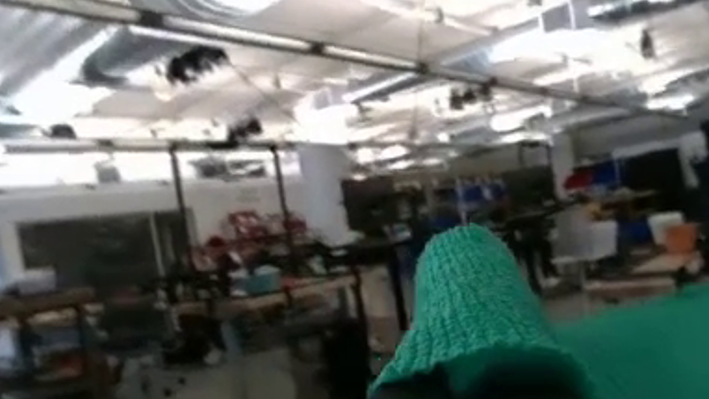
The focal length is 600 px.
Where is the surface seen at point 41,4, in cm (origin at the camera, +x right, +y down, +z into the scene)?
(-145.9, -90.6, 300.9)

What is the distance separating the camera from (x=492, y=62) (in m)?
5.00

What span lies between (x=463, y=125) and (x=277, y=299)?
8.000 ft

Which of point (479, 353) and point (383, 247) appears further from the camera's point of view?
point (383, 247)

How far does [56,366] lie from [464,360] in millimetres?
4469

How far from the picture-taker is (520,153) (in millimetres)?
4956

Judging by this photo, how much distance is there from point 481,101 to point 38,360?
3.81 m

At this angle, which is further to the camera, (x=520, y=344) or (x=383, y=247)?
(x=383, y=247)

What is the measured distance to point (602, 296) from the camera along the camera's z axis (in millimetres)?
2076

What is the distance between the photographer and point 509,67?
499.9 centimetres

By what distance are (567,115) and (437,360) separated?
5285 mm

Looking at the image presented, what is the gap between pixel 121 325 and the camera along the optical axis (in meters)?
4.03

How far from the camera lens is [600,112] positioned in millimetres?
4903

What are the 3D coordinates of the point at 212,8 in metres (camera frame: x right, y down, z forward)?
(-0.823, -1.112, 3.701)

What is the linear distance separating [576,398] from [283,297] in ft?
11.31

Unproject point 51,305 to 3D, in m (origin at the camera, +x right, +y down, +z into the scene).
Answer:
(-1.883, 0.665, 3.829)

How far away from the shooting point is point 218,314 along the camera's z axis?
347.3 cm

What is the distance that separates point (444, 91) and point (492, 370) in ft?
16.98

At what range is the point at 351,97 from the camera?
516.1 centimetres

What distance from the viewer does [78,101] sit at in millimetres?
4779
